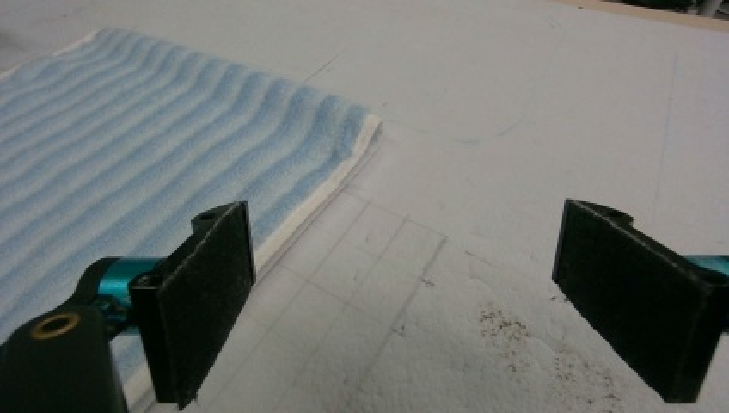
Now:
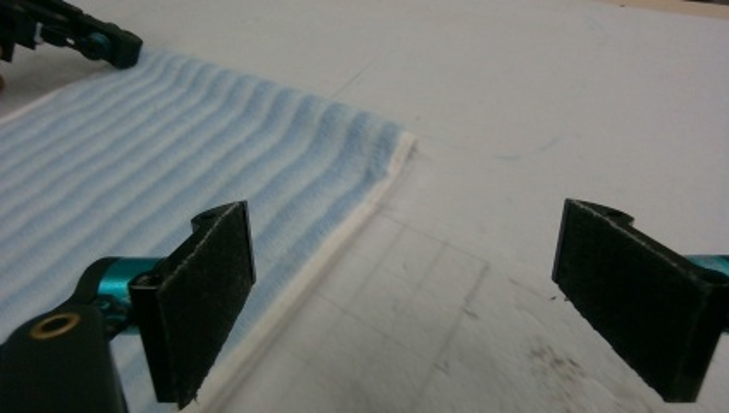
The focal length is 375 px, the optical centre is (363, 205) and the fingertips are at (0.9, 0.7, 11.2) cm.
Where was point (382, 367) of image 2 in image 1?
[341, 331]
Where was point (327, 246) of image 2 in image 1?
[292, 220]
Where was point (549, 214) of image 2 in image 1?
[504, 193]
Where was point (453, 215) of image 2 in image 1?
[414, 193]
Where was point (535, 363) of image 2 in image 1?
[485, 325]
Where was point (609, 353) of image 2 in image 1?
[553, 317]
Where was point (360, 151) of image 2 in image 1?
[327, 132]
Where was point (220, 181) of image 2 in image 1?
[188, 159]
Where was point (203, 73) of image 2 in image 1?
[173, 55]
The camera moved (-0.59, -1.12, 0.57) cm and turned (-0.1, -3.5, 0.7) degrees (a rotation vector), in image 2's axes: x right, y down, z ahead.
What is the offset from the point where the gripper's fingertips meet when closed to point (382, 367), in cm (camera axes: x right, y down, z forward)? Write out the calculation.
In image 1: (341, 331)
Lens distortion: small
With the camera's turn undone = (341, 331) rotated by (0.1, 3.5, -0.7) degrees = (365, 330)
Disparity in y = 330 - 367 = -37 px
Pixels from centre = 330 - 205 = 125 px
Depth = (focal length × move down - pixels from centre × move ahead) / disparity = (375 × (-1.12) - 125 × 0.57) / (-37) = (-420 - 71.25) / (-37) = -491.25 / (-37) = 13.3 cm
Right of the camera = (x - centre x) × depth / focal length = (382 - 363) × 13.3 / 375 = 0.7 cm
Down from the camera = (y - centre y) × depth / focal length = (367 - 205) × 13.3 / 375 = 5.7 cm
Offset = (right, down, depth) - fingertips = (0.7, 5.7, 13.3) - (0.9, 0.7, 11.2) = (-0.2, 5.0, 2.1) cm
Between the fingers? no
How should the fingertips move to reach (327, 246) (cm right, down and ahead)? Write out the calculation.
In image 1: (292, 220)
Lens distortion: small
With the camera's turn undone = (292, 220) rotated by (0.1, 3.5, -0.7) degrees = (316, 220)
Disparity in y = 220 - 246 = -26 px
Pixels from centre = 220 - 205 = 15 px
Depth = (focal length × move down - pixels from centre × move ahead) / disparity = (375 × (-1.12) - 15 × 0.57) / (-26) = (-420 - 8.55) / (-26) = -428.55 / (-26) = 16.5 cm
Right of the camera = (x - centre x) × depth / focal length = (327 - 363) × 16.5 / 375 = -1.6 cm
Down from the camera = (y - centre y) × depth / focal length = (246 - 205) × 16.5 / 375 = 1.8 cm
Offset = (right, down, depth) - fingertips = (-1.6, 1.8, 16.5) - (0.9, 0.7, 11.2) = (-2.5, 1.1, 5.3) cm
Between the fingers? no
